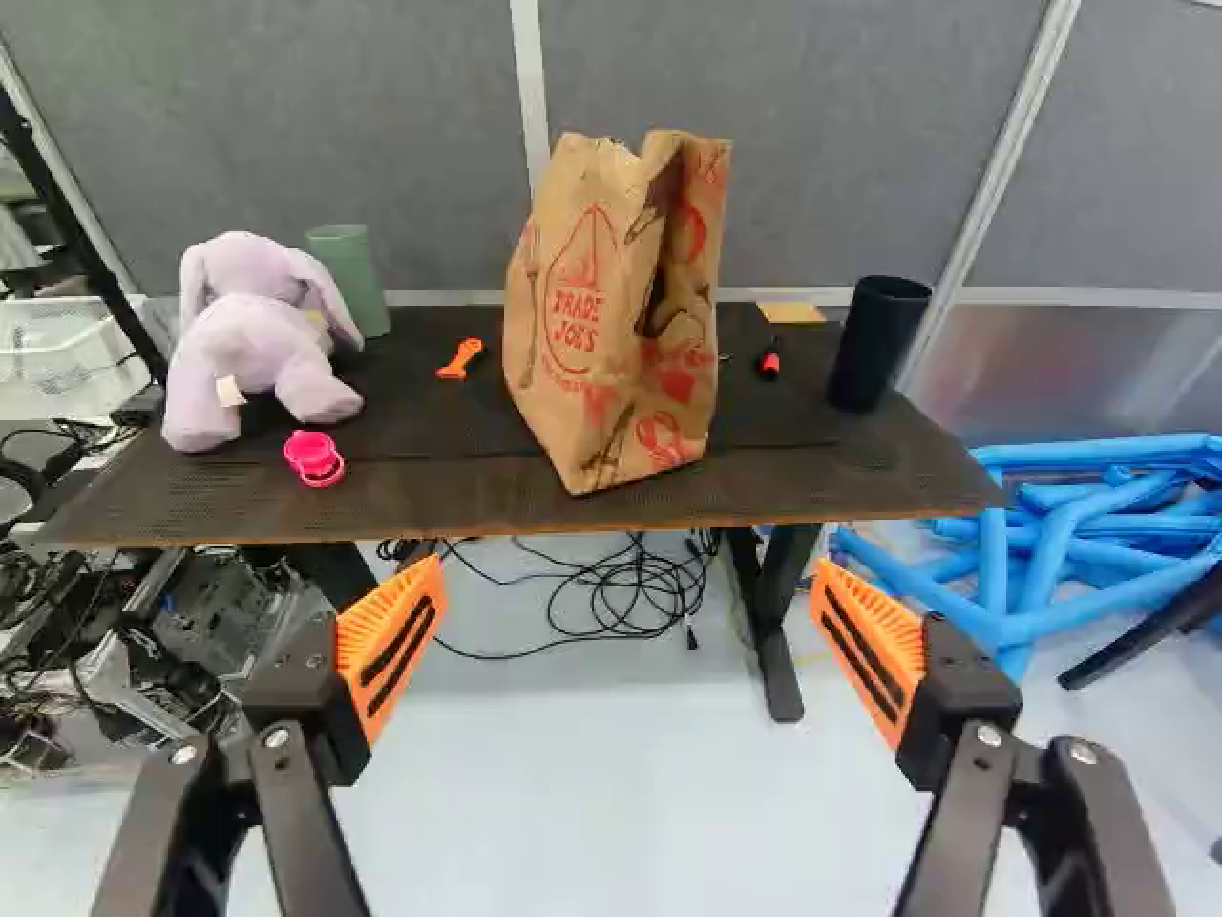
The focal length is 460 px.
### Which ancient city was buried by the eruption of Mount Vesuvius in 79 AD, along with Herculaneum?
Pompeii

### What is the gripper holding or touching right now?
The gripper isn't holding or touching anything.

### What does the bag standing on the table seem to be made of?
Brown paper

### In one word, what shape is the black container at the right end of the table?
Cylindrical

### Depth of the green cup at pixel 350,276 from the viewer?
Its depth is about 0.732m.

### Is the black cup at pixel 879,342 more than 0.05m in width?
Yes

